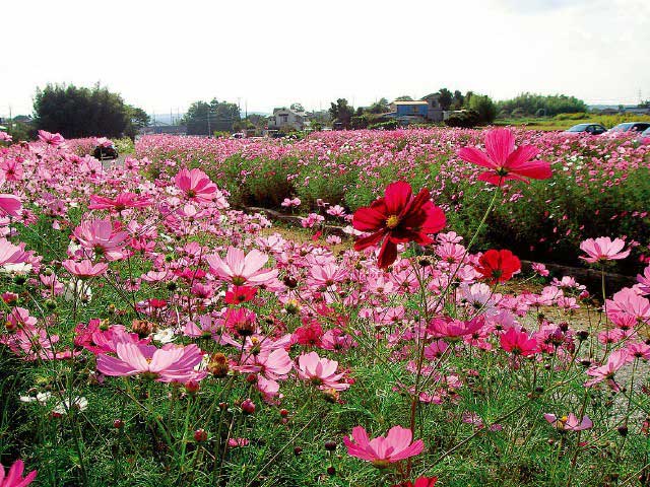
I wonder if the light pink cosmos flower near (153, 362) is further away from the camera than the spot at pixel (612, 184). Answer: no
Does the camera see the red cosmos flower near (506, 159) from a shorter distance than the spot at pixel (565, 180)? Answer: yes
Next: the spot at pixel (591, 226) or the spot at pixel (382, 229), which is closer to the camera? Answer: spot at pixel (382, 229)
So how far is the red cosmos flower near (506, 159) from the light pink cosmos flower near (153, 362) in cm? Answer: 32.2
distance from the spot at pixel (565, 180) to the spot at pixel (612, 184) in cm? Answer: 5.4
